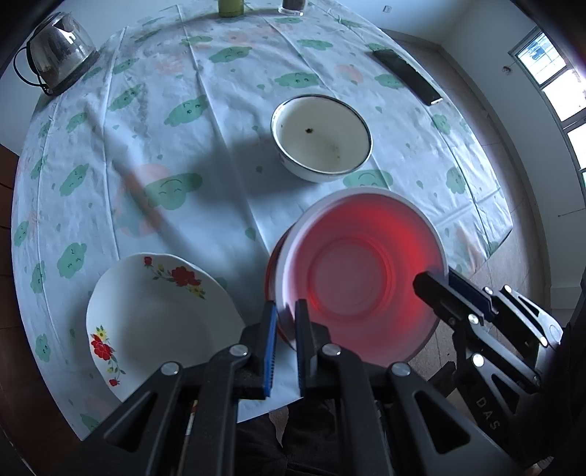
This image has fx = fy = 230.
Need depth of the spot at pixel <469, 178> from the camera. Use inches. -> 11.0
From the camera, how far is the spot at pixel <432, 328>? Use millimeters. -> 121
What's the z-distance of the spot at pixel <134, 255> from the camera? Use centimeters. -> 16.7
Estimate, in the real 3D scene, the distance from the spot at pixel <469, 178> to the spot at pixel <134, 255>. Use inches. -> 19.2
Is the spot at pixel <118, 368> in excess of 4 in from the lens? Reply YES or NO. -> YES
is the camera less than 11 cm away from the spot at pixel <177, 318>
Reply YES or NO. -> NO
